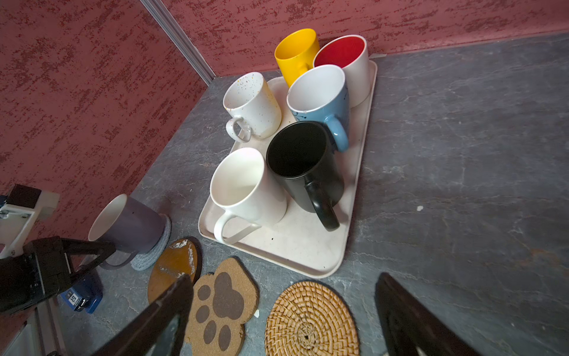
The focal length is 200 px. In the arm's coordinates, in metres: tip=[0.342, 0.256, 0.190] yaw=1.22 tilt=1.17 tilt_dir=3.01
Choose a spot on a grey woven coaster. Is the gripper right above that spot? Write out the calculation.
Grey woven coaster: at (154, 252)
Going straight down, the gripper lands at: (349, 312)
Offset right in the picture ≈ -0.357 m
Offset up in the picture ≈ 0.107 m
Picture right, in the arm's axes = (cos(yaw), sin(yaw)) = (cos(1.22), sin(1.22)) = (0.344, 0.939)
Picture up, in the arm's axes = (-sin(yaw), cos(yaw)) = (-0.939, 0.344)
Move = offset right × picture right + offset up × picture up = -0.357 × (0.344, 0.939) + 0.107 × (-0.939, 0.344) = (-0.223, -0.298) m
Goal = tip + move = (0.342, 0.256) + (-0.223, -0.298) = (0.119, -0.042) m
Length of the move = √((-0.223)² + (-0.298)²) = 0.372 m
Lined up (within 0.02 m)? 0.372 ≥ 0.02, so no
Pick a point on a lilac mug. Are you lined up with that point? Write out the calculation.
Lilac mug: at (128, 223)
Going straight down, the gripper lands at: (349, 312)
Offset right in the picture ≈ -0.334 m
Offset up in the picture ≈ 0.129 m
Picture right, in the arm's axes = (cos(yaw), sin(yaw)) = (cos(1.22), sin(1.22)) = (0.344, 0.939)
Picture up, in the arm's axes = (-sin(yaw), cos(yaw)) = (-0.939, 0.344)
Move = offset right × picture right + offset up × picture up = -0.334 × (0.344, 0.939) + 0.129 × (-0.939, 0.344) = (-0.236, -0.269) m
Goal = tip + move = (0.342, 0.256) + (-0.236, -0.269) = (0.106, -0.013) m
Length of the move = √((-0.236)² + (-0.269)²) = 0.358 m
Lined up (within 0.02 m)? 0.358 ≥ 0.02, so no
